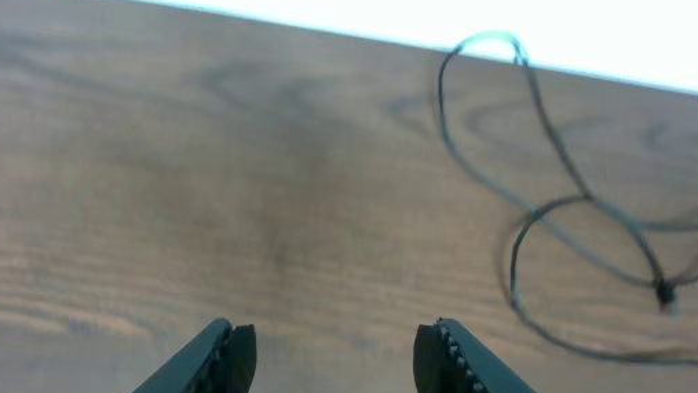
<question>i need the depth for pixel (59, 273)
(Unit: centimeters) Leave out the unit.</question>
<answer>34.9</answer>
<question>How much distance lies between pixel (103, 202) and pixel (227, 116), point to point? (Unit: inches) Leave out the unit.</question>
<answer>5.4</answer>
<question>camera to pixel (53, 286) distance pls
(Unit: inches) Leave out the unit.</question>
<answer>13.5</answer>
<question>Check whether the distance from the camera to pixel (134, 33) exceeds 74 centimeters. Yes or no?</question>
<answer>no</answer>
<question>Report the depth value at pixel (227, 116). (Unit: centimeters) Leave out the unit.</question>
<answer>44.0</answer>
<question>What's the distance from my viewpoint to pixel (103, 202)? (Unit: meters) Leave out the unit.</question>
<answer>0.379</answer>
